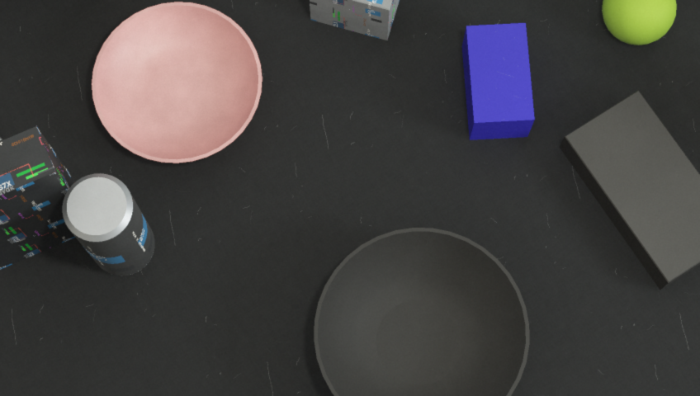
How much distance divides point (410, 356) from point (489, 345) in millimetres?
65

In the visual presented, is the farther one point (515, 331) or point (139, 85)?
point (139, 85)

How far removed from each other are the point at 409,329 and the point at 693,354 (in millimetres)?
235

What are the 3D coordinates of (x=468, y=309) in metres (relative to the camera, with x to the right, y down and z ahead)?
(0.098, 0.092, 1.179)

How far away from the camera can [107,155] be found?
122.1cm

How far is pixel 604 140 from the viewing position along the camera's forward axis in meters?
1.19

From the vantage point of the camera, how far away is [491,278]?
1.16 metres

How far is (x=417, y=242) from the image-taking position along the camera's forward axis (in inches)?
45.79

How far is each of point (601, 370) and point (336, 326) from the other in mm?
221

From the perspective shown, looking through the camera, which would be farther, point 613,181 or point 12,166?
point 613,181

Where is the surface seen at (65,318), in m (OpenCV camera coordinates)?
(-0.235, 0.100, 1.185)

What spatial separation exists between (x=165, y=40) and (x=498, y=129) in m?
0.30

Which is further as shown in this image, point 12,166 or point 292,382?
point 292,382

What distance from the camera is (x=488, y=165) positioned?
121.9 cm

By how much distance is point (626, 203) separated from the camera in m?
1.18

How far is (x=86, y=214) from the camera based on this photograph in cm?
106.9

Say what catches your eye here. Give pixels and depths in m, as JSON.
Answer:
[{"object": "bowl", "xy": [177, 82], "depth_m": 1.233}, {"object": "box", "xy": [641, 185], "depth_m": 1.180}]

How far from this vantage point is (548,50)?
124.5cm
